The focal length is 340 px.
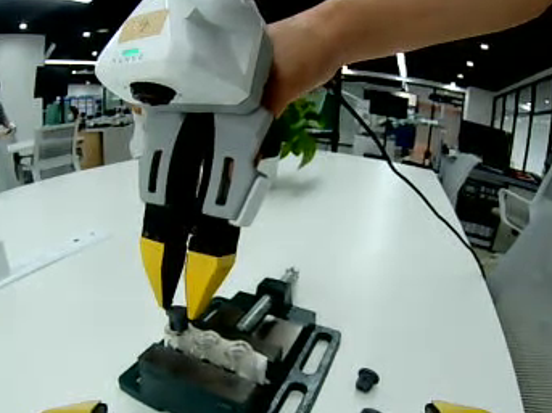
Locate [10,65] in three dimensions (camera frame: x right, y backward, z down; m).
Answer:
(-4.364, -4.112, -2.670)

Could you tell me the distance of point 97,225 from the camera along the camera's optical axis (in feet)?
1.802

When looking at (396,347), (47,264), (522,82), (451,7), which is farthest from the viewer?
(522,82)

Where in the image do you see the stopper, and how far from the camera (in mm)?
(177,320), 202 mm

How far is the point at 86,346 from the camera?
247 millimetres

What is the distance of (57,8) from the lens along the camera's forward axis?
153.46 inches

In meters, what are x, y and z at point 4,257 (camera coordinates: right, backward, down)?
(-0.346, -0.329, 0.049)

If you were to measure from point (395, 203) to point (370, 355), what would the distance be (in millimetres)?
680

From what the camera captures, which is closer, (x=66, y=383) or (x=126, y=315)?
(x=66, y=383)

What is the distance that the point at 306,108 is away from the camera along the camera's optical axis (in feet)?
2.738

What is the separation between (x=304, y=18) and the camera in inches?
7.48

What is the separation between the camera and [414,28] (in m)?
0.199

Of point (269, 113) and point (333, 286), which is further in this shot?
point (333, 286)

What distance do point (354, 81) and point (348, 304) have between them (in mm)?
6548

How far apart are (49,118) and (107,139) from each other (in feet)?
4.045

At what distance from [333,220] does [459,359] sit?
419mm

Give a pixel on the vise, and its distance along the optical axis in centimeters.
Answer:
[288, 405], 21.1 centimeters

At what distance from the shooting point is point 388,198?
939 mm

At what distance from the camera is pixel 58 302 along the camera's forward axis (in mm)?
305
